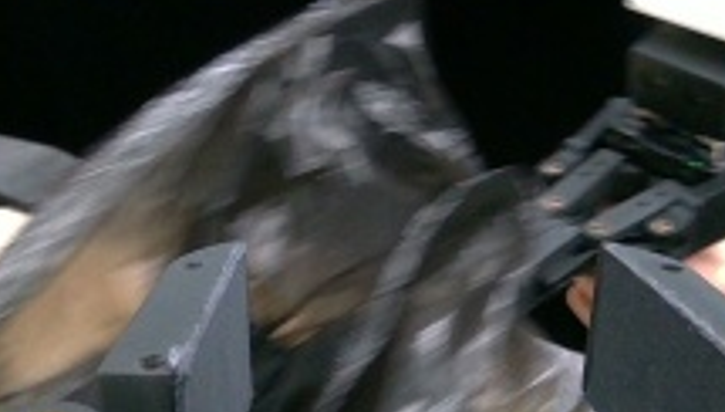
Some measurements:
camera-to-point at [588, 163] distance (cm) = 28.8
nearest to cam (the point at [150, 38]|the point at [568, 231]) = point at [568, 231]
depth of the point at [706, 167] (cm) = 27.0
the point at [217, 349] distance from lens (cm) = 8.5
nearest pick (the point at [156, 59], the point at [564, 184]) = point at [564, 184]
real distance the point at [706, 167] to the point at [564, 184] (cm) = 5.1
